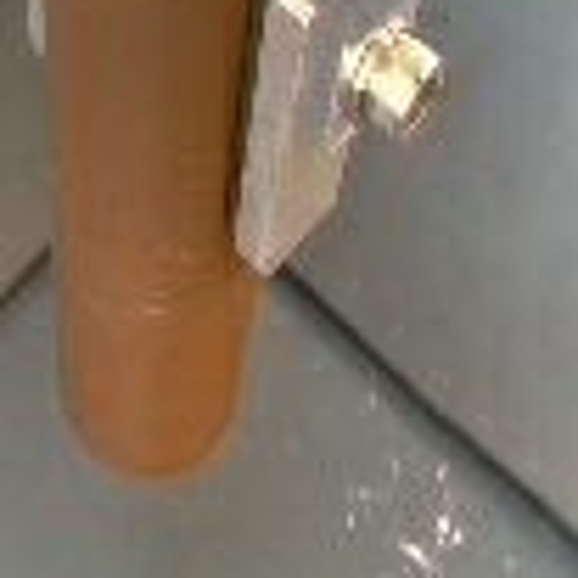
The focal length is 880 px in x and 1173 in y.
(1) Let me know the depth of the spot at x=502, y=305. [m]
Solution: The distance between the lens and the spot at x=502, y=305 is 0.352 m.
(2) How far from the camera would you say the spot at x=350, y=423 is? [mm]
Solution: In camera coordinates, the spot at x=350, y=423 has a depth of 364 mm.
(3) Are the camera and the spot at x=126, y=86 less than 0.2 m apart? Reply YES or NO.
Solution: YES
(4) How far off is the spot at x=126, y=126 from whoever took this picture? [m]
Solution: The z-distance from the camera to the spot at x=126, y=126 is 0.129 m.
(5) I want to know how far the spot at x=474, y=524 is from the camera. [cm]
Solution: The distance between the lens and the spot at x=474, y=524 is 35.3 cm.
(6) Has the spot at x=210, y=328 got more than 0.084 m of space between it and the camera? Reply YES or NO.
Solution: YES
